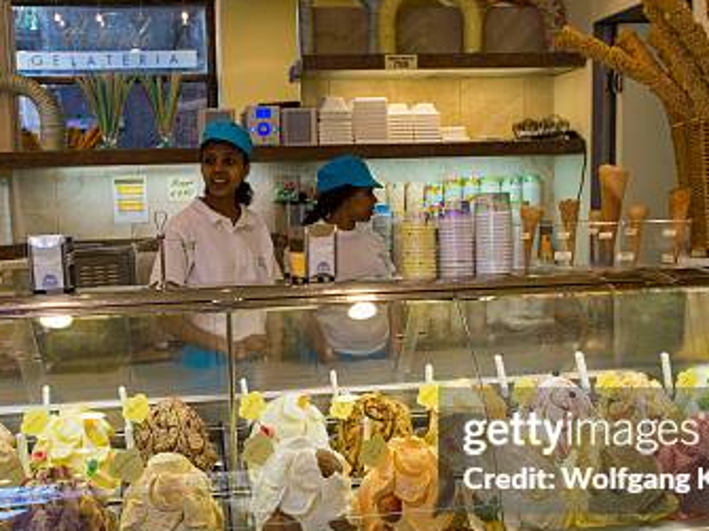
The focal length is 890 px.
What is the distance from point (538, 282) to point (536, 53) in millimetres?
3722

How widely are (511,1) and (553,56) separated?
1.46 ft

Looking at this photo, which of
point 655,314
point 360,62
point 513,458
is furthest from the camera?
point 360,62

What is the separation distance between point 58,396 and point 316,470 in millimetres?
694

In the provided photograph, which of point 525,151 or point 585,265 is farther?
point 525,151

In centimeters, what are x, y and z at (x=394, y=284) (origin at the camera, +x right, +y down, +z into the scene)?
(9, 5, 208)

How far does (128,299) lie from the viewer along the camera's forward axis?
202 centimetres

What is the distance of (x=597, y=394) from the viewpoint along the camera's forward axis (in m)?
2.07

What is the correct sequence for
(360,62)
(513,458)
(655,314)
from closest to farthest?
(513,458) → (655,314) → (360,62)

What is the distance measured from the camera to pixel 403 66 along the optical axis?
5187 mm

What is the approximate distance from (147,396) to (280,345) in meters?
0.34

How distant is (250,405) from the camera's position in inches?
83.0

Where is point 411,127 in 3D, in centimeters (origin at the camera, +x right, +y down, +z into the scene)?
(33, -79, 523)

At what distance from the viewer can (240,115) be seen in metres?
5.58

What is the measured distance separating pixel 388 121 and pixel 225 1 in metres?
1.50

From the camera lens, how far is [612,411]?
2.03 meters

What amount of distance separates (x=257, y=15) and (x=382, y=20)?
1.00m

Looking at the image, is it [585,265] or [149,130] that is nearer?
[585,265]

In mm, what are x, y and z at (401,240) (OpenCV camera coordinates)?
(122, -66, 2371)

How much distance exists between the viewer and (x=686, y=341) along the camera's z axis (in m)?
2.28

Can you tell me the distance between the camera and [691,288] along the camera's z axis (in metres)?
2.16

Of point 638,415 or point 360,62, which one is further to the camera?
point 360,62

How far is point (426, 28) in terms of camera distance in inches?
216
